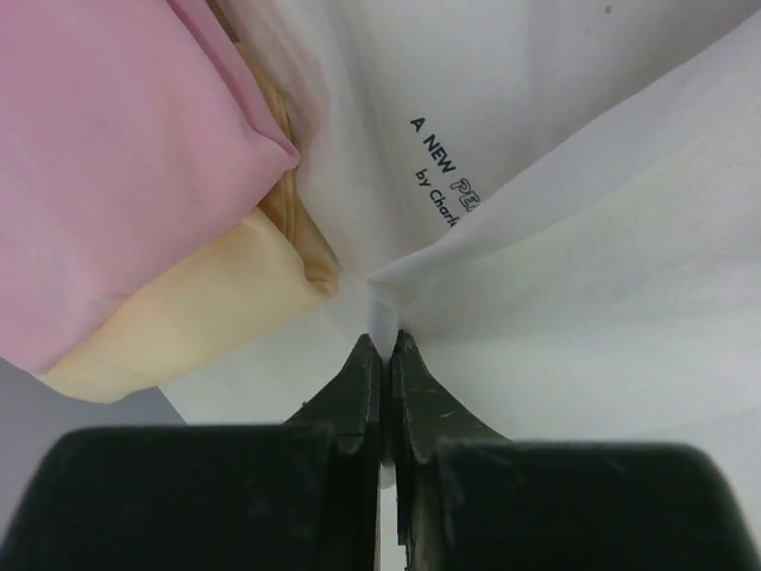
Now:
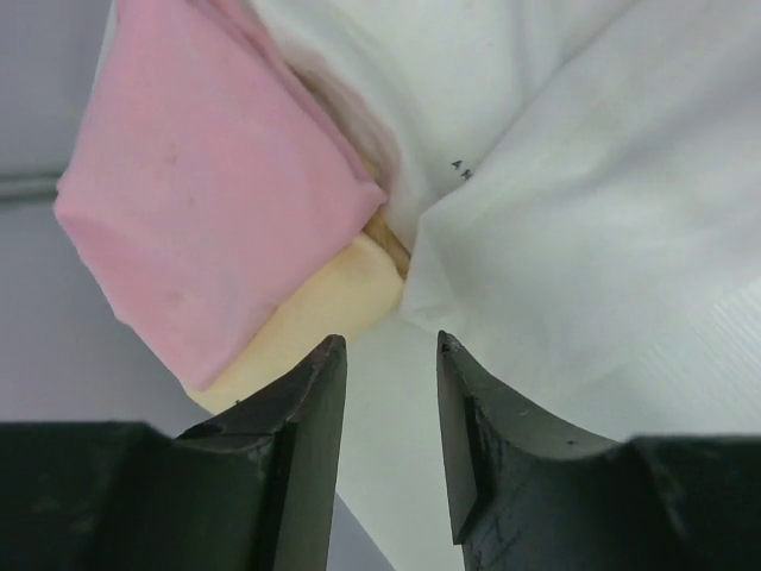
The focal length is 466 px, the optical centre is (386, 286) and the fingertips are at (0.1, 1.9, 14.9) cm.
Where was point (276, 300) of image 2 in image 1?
[126, 289]
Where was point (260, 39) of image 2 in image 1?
out of view
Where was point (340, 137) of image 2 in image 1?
[230, 50]
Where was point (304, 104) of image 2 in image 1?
out of view
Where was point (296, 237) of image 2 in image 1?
[149, 209]
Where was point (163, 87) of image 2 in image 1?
out of view
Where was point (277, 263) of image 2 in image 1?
[122, 242]
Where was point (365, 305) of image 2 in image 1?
[258, 311]
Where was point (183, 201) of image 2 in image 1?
out of view
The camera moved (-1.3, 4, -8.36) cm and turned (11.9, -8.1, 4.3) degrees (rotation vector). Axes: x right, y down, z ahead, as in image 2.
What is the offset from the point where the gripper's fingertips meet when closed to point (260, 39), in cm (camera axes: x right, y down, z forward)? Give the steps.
In image 1: out of view, so can't triangulate
Depth ≈ 26.6 cm
Right of the camera = (x - centre x) * depth / focal length = (260 - 386) * 26.6 / 466 = -7.2 cm
Down from the camera = (y - centre y) * depth / focal length = (39 - 286) * 26.6 / 466 = -14.1 cm
From the fingertips = (right, down, depth) - fingertips = (-7.2, -14.1, 26.6) - (0.1, 1.9, 14.9) = (-7.3, -16.0, 11.7) cm
Would the fingertips close on that exact spot? no
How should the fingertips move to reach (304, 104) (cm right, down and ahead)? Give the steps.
In image 1: out of view, so can't triangulate
Depth ≈ 26.2 cm
Right of the camera = (x - centre x) * depth / focal length = (304 - 386) * 26.2 / 466 = -4.6 cm
Down from the camera = (y - centre y) * depth / focal length = (104 - 286) * 26.2 / 466 = -10.2 cm
From the fingertips = (right, down, depth) - fingertips = (-4.6, -10.2, 26.2) - (0.1, 1.9, 14.9) = (-4.7, -12.1, 11.3) cm
Would the fingertips close on that exact spot? no
